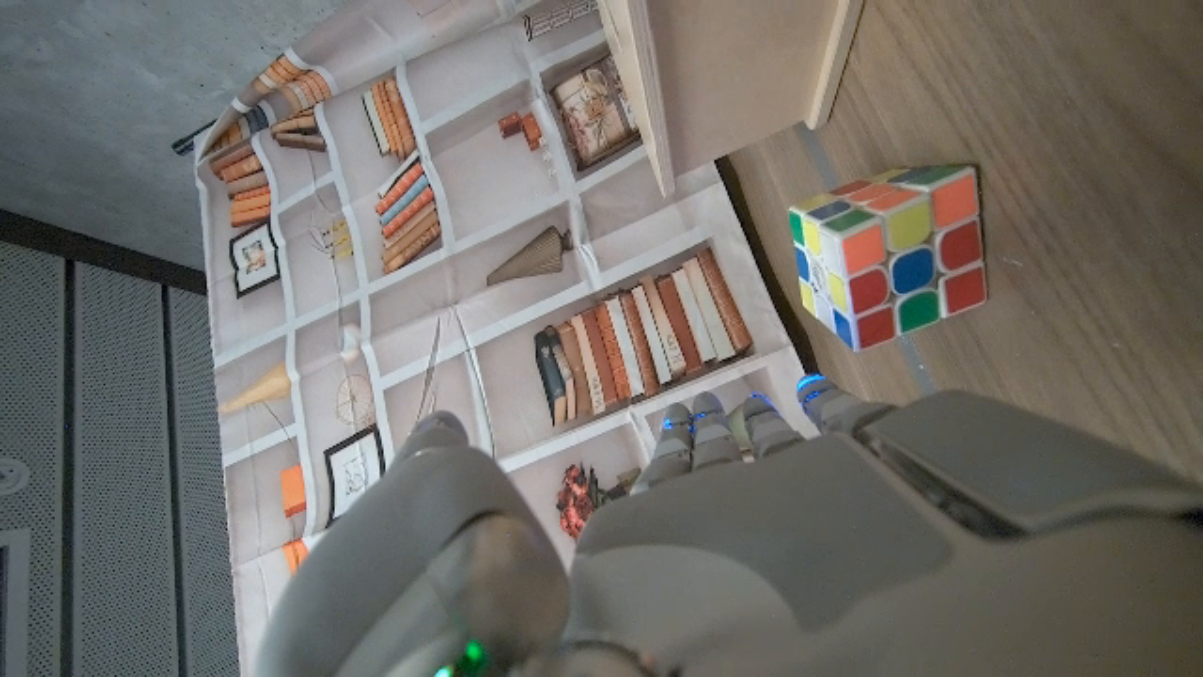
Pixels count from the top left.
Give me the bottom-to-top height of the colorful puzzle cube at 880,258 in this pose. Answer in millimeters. 57 mm
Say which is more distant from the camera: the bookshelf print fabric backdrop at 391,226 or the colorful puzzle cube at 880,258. The bookshelf print fabric backdrop
